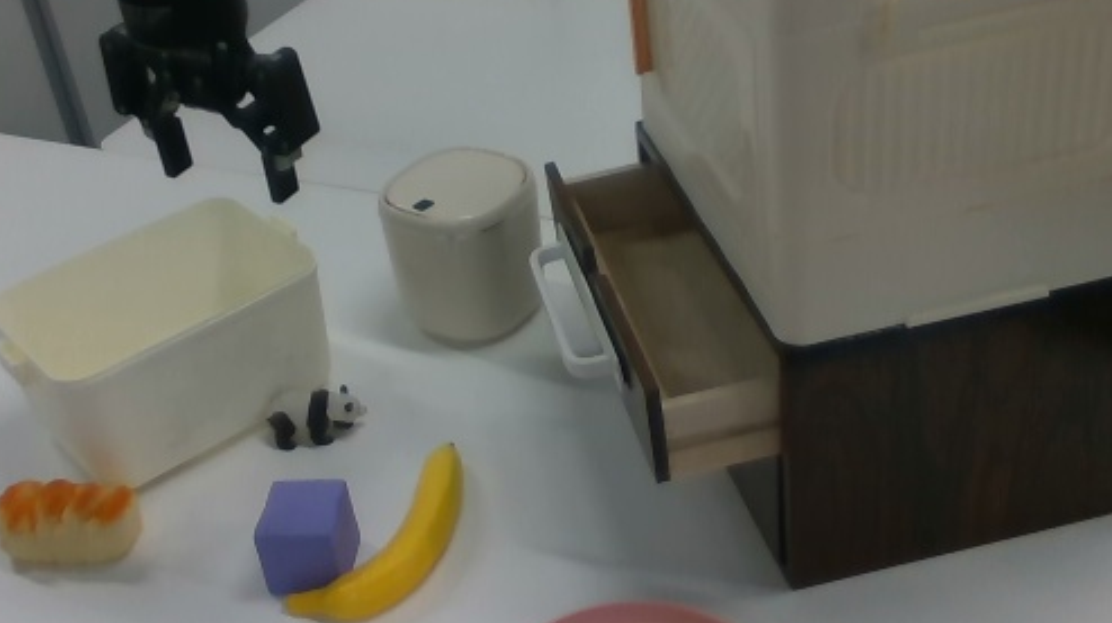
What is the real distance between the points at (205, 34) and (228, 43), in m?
0.016
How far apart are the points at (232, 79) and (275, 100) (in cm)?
3.3
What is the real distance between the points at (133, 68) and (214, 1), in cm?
11.3
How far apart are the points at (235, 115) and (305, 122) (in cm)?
4.3
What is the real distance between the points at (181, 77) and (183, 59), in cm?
1.4
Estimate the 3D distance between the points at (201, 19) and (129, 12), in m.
0.044
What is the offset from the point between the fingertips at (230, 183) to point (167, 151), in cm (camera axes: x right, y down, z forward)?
-4.3, -2.1, 0.3
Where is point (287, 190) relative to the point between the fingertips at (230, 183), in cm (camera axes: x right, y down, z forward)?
4.3, 0.7, -3.6
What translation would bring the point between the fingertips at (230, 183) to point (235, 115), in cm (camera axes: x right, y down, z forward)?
1.6, -3.6, -6.7
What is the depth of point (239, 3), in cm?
82.5
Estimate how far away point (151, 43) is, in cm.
81.3
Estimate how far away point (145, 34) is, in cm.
81.0
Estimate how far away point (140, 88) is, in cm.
91.4
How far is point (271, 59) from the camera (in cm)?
81.8
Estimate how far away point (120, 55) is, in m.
0.875
